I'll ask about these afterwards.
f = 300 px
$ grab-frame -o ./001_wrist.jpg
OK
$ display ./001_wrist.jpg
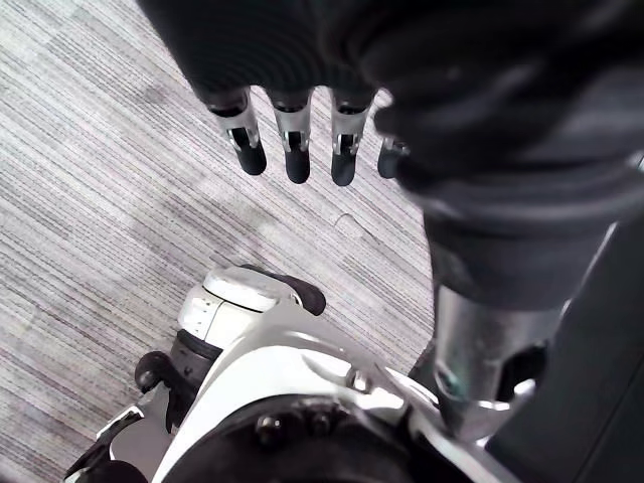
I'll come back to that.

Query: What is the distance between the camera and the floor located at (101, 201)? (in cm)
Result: 54.1 cm
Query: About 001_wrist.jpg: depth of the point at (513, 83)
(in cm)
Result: 4.8 cm
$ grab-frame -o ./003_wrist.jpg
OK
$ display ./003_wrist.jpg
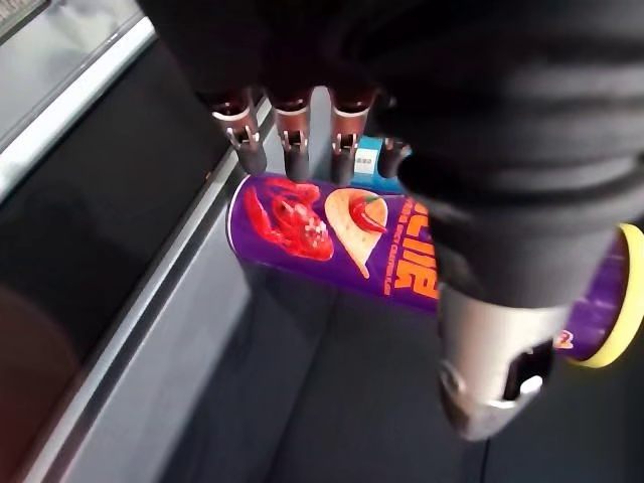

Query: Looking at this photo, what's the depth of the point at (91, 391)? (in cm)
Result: 15.6 cm
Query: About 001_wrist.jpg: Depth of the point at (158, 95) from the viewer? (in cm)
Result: 56.2 cm
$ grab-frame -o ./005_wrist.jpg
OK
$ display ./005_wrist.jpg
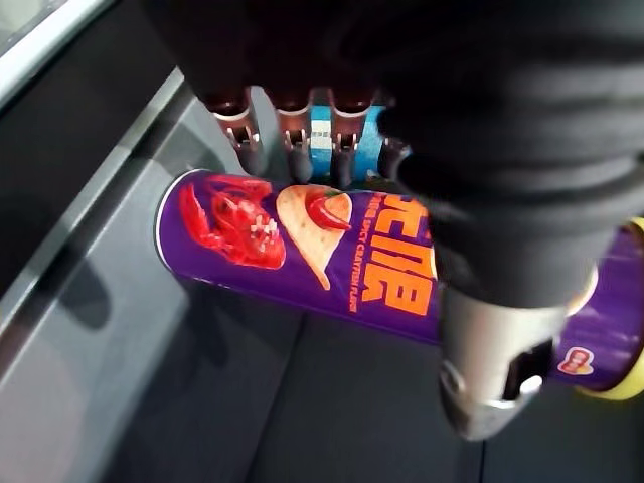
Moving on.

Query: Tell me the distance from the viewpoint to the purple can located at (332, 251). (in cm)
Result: 13.6 cm
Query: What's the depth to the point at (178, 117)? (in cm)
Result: 16.7 cm
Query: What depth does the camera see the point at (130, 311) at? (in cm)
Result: 15.9 cm
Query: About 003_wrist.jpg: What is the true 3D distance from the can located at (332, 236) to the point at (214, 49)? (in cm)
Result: 11.6 cm
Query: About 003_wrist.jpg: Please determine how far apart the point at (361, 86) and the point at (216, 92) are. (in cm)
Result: 4.5 cm
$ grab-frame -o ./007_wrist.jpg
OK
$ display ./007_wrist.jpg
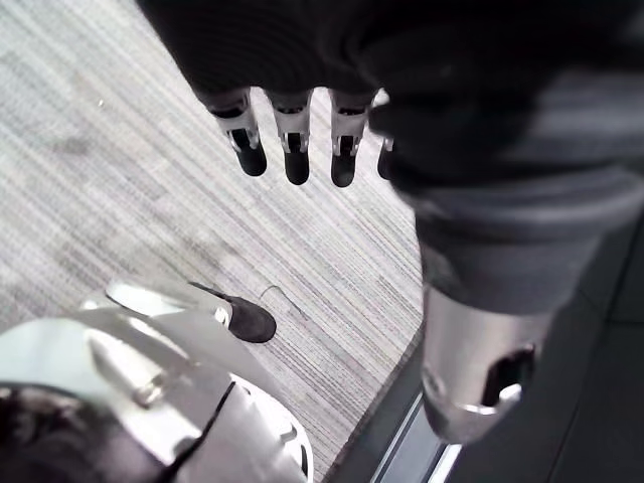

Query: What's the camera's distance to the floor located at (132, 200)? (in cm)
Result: 54.0 cm
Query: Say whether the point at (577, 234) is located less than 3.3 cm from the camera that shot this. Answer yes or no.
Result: No
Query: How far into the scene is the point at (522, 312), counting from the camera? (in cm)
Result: 6.4 cm
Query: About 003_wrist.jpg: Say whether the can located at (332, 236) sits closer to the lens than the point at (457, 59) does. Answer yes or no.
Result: No
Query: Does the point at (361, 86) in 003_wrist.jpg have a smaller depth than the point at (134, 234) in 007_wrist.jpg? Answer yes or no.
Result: Yes
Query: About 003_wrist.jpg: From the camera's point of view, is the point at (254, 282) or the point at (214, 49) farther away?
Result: The point at (254, 282)
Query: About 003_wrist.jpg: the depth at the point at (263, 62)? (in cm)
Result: 7.8 cm
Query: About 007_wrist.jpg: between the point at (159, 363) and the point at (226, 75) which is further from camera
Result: The point at (159, 363)
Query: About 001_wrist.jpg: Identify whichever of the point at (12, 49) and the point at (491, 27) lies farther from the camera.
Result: The point at (12, 49)
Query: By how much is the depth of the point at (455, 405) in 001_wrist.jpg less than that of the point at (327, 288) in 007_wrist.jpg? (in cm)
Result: 55.2 cm
